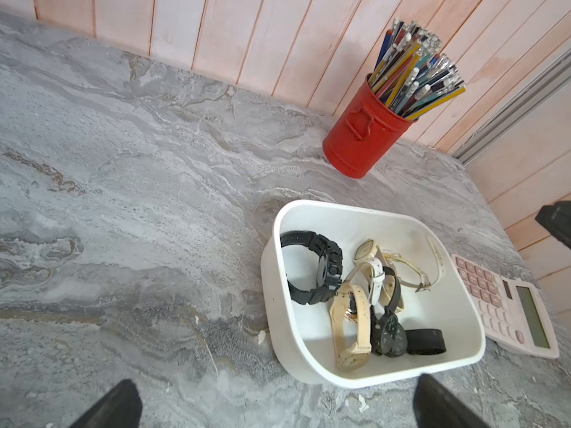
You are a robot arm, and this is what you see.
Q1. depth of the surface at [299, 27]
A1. About 45.4 centimeters from the camera.

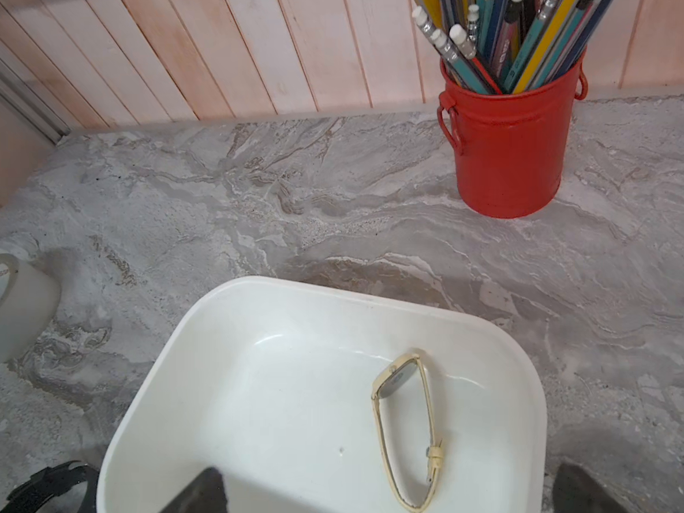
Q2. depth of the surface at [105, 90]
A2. About 63.2 centimeters from the camera.

